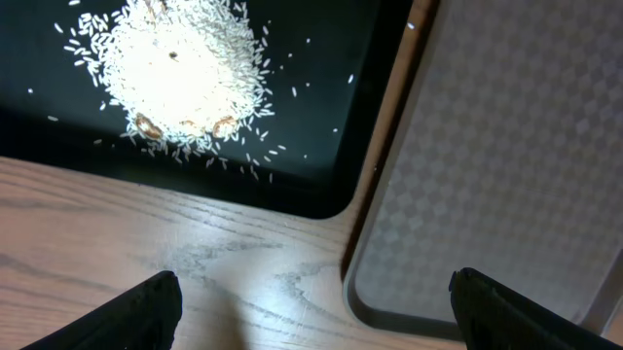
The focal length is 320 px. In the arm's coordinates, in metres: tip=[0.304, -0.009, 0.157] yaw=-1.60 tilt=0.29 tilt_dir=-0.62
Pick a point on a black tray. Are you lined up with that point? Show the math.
Black tray: pixel (351, 28)
Spot straight below the gripper: (279, 173)
Error right in the image ~ 0.055 m
Error up in the image ~ 0.111 m
Image right, in the arm's axes = (cos(yaw), sin(yaw)) = (cos(-1.60), sin(-1.60)) = (-0.029, -1.000)
Image up, in the arm's axes = (-sin(yaw), cos(yaw)) = (1.000, -0.029)
Move = error right * image right + error up * image up = 0.055 * (-0.029, -1.000) + 0.111 * (1.000, -0.029) = (0.109, -0.058) m
Target = tip + move = (0.304, -0.009) + (0.109, -0.058) = (0.413, -0.067) m
Length of the move = sqrt(0.109**2 + (-0.058)**2) = 0.123 m
Lined up (within 0.02 m)? 0.123 >= 0.02, so no
